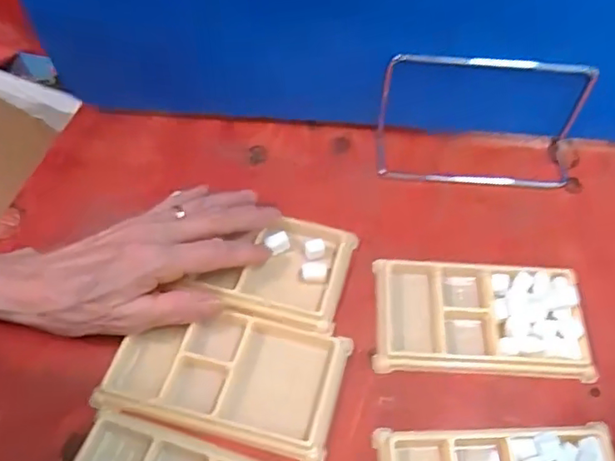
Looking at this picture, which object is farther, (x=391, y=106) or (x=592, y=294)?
(x=391, y=106)

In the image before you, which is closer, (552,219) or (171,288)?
(171,288)

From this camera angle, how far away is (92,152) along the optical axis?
423mm

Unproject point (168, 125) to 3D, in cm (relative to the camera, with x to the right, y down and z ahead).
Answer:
(-10.8, -8.2, 44.6)

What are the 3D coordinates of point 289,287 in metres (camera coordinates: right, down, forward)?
(-0.011, 0.039, 0.374)

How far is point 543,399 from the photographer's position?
0.329 m

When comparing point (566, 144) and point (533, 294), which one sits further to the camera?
point (566, 144)

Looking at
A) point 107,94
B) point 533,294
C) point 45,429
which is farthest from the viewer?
point 107,94

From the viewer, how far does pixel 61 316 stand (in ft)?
1.060

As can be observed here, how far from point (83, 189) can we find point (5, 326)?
0.114 m

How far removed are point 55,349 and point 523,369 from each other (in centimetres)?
29.0

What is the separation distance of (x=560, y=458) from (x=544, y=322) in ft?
0.278

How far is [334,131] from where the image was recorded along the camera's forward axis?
1.490 ft

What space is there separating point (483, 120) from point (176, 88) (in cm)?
24.0

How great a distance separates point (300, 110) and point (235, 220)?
0.135 meters

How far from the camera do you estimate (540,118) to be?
43.2cm

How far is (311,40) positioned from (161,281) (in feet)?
0.614

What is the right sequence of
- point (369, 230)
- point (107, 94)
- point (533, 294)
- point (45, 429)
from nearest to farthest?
1. point (45, 429)
2. point (533, 294)
3. point (369, 230)
4. point (107, 94)

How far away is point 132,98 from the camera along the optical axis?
44.2 cm

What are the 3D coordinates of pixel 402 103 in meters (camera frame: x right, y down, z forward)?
(0.074, -0.097, 0.431)

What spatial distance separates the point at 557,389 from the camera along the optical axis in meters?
0.334

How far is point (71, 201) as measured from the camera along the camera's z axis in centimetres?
41.8

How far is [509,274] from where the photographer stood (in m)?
0.368
